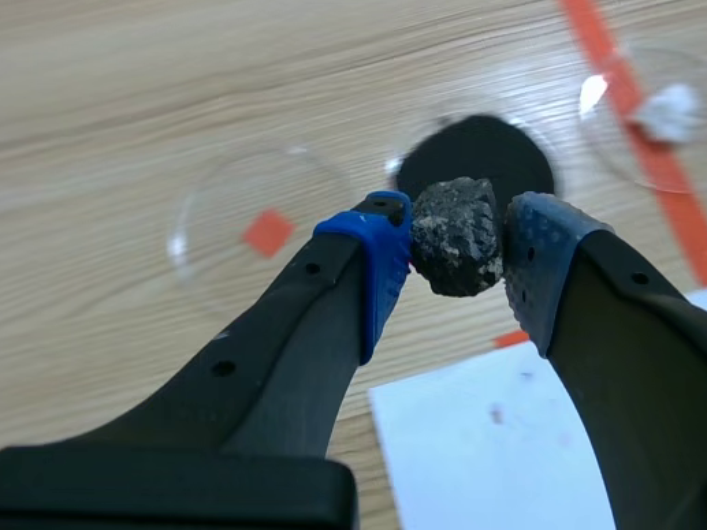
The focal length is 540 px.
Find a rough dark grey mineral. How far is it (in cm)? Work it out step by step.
Location: (456, 219)
Edge pixels: (412, 236), (501, 236)
Span in the image = 501 - 412 = 89 px
Actual span ≈ 2.2 cm
Depth = focal length * actual span / span in the image = 540 * 2.2 / 89 = 13.3 cm
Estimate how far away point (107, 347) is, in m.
0.242
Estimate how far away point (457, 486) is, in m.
0.220
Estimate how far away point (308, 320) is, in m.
0.089
